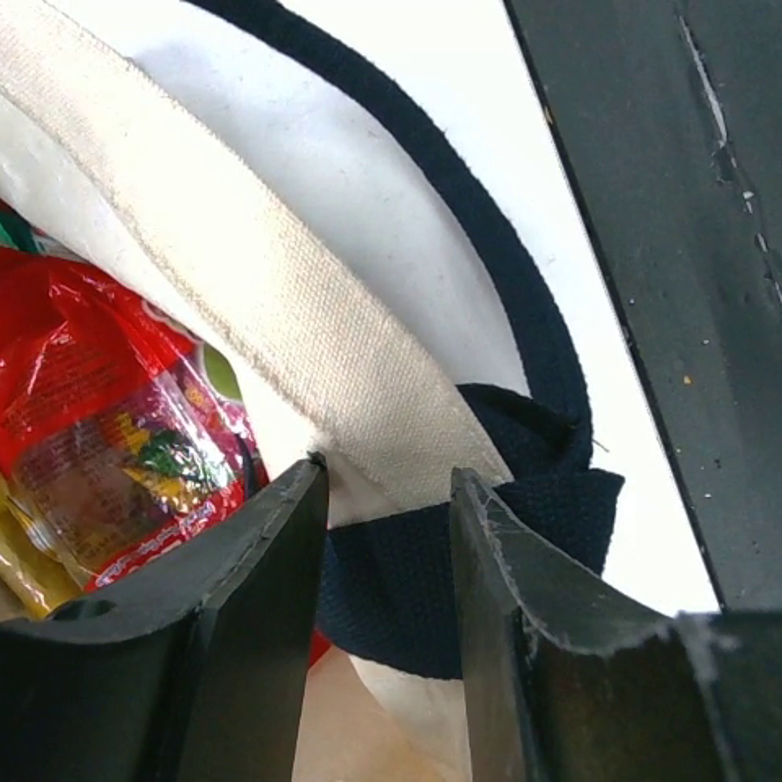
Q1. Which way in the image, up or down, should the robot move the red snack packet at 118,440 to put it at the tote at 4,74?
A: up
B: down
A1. A

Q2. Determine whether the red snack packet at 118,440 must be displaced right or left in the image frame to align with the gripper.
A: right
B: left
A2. A

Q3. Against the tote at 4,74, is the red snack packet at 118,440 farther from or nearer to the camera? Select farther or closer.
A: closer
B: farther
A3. B

